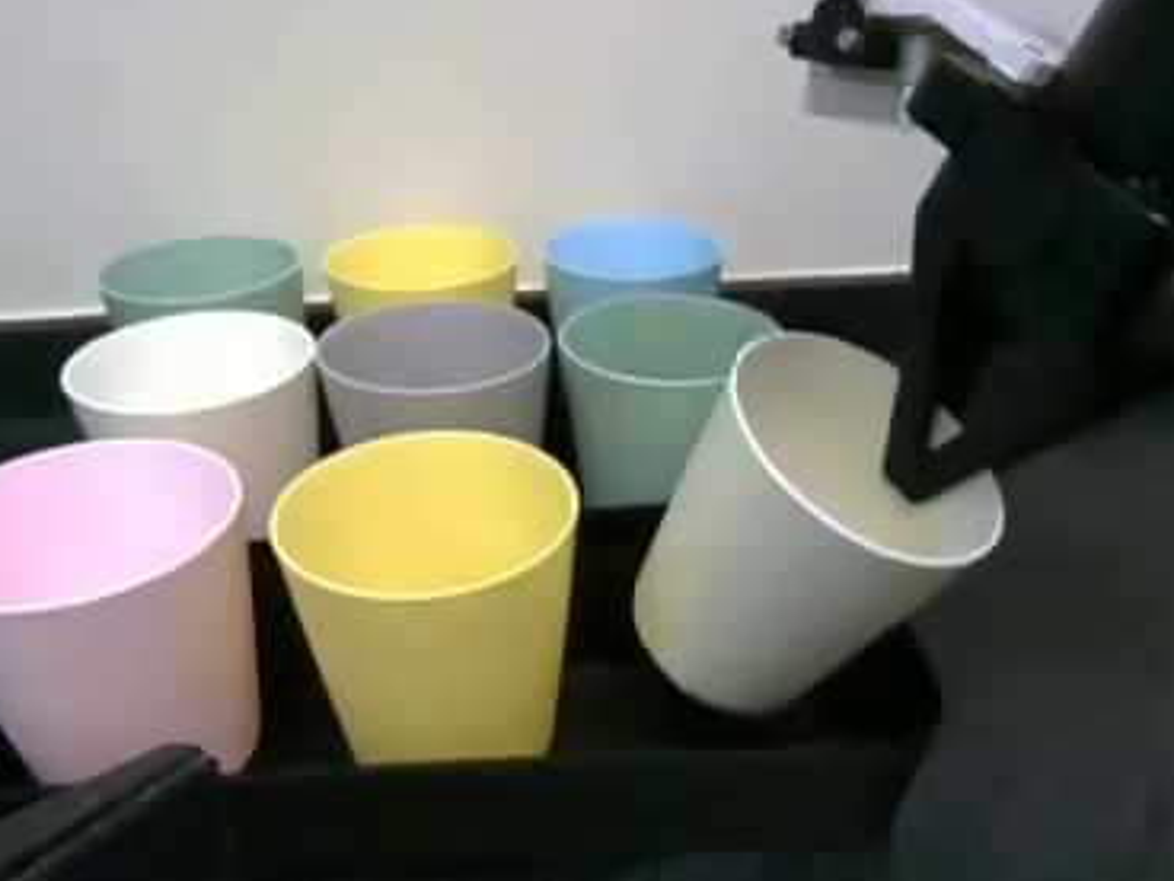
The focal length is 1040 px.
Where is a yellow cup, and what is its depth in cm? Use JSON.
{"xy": [425, 604], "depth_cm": 22.9}
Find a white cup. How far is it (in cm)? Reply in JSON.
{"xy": [767, 588], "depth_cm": 24.5}
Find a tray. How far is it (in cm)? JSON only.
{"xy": [464, 790], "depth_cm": 25.8}
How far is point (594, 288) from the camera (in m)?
0.408
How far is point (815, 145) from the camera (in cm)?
47.5
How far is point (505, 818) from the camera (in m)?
0.268
